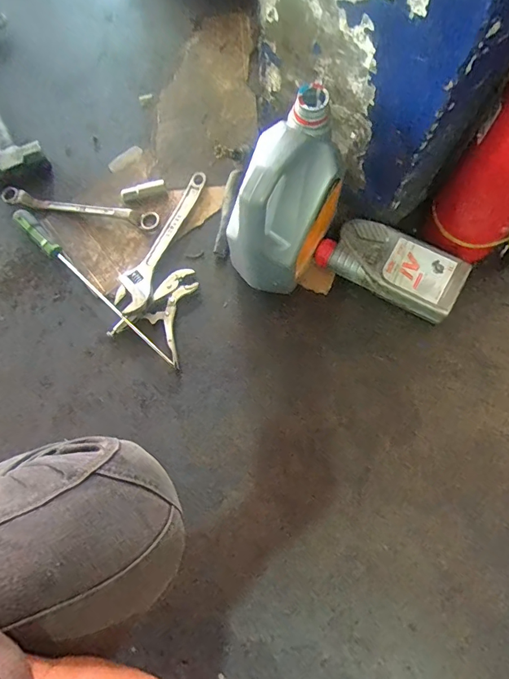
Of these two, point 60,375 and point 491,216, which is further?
point 60,375

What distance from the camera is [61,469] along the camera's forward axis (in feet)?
1.076

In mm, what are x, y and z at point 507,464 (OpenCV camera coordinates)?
(391, 193, 691)

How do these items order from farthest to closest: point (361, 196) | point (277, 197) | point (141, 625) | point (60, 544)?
point (361, 196) → point (141, 625) → point (277, 197) → point (60, 544)

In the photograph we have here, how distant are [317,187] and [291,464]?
0.411m

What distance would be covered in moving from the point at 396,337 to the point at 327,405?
16.2 cm

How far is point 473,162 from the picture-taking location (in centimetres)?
58.6

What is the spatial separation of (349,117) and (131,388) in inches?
20.67

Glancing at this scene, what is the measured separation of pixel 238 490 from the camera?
0.697m

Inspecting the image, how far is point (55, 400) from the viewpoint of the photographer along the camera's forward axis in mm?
762

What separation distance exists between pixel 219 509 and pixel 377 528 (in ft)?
0.798

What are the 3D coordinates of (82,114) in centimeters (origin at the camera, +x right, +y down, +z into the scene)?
(-30.5, -39.8, 79.3)

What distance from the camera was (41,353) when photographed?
0.775m

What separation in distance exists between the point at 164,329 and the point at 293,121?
0.378 m

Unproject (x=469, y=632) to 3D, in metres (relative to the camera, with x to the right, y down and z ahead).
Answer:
(0.303, 0.414, 0.630)

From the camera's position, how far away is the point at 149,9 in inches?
34.73

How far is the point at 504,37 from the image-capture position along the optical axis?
0.429 metres

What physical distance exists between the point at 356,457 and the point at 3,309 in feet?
2.168

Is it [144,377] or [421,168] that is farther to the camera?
[144,377]

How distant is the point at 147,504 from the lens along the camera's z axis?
323 mm

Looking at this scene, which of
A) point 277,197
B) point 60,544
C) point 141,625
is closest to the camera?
point 60,544

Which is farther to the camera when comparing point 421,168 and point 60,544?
point 421,168

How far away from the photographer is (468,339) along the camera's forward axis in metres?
0.732
